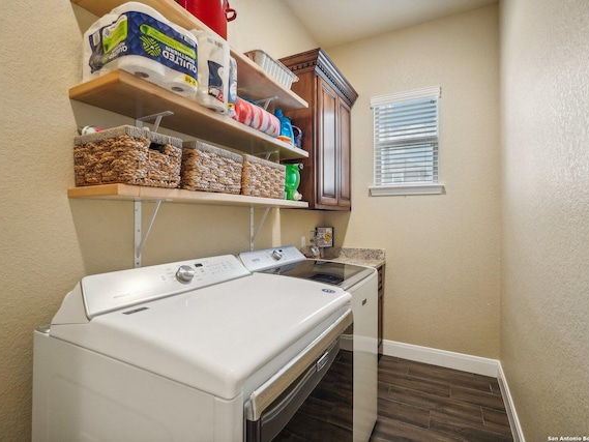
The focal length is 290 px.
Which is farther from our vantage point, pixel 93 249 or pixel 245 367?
pixel 93 249

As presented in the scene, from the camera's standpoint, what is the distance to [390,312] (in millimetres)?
2677

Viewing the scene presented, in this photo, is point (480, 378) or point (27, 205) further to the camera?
point (480, 378)

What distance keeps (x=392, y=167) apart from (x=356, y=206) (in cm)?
50

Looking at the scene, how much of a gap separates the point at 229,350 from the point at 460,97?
272 centimetres

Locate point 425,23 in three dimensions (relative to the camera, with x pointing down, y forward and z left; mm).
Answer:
(-1757, 2536, -1173)

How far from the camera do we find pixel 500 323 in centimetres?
224

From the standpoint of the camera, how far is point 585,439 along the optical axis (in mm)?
735

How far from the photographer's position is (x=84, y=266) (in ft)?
3.59

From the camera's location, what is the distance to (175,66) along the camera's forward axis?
0.94m

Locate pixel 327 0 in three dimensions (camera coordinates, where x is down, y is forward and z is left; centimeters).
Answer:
(-177, 232, -27)

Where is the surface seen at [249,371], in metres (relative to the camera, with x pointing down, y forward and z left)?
(0.32, 0.62, 0.09)

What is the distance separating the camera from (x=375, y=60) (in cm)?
275

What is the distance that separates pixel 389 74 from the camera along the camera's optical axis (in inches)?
106

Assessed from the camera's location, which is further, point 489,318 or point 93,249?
point 489,318

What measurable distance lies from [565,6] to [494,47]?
1744mm

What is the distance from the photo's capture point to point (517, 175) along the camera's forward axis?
1.60m

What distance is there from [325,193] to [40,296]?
1.73 metres

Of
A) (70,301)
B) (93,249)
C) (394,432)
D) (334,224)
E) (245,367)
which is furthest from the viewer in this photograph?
(334,224)

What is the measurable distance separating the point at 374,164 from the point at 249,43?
1475 millimetres

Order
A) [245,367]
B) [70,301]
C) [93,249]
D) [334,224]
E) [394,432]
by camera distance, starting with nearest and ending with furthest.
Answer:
[245,367]
[70,301]
[93,249]
[394,432]
[334,224]

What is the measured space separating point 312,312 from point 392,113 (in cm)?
235

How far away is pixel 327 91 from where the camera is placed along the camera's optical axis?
7.56 ft
